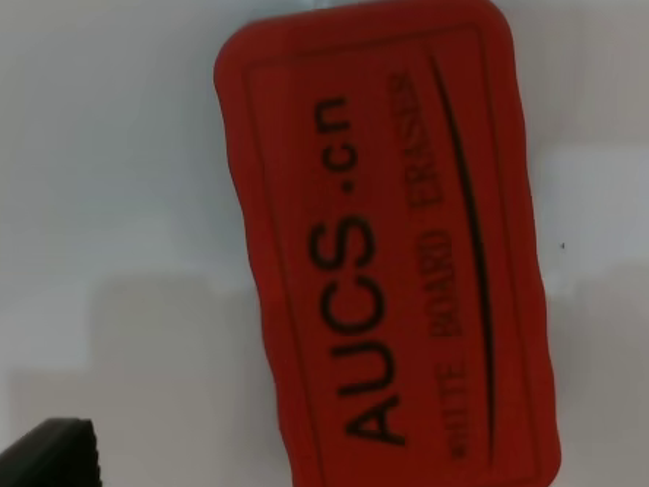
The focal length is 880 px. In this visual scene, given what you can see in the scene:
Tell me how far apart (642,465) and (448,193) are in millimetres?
84

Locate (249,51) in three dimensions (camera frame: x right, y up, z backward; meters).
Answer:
(-0.013, 0.032, -0.149)

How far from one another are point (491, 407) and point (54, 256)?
0.297ft

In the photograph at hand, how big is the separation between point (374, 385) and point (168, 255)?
0.167 feet

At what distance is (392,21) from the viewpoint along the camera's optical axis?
0.148m

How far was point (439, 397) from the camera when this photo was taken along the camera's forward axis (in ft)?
0.534

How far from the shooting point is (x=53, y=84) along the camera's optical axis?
17.3 centimetres

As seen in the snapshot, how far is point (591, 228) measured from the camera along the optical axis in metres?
0.181

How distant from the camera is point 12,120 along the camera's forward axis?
0.174 m

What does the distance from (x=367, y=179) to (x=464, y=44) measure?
2.8 cm

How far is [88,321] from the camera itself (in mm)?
184

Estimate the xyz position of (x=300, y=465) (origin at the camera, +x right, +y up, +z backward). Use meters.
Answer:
(-0.004, -0.041, -0.167)

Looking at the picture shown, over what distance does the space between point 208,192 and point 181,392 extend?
0.140 feet

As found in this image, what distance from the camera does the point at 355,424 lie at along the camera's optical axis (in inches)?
6.47

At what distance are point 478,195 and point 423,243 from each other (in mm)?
13

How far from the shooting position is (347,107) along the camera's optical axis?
5.93 inches

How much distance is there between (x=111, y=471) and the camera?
191mm

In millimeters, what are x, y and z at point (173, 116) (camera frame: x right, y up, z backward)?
(-30, 25, -176)
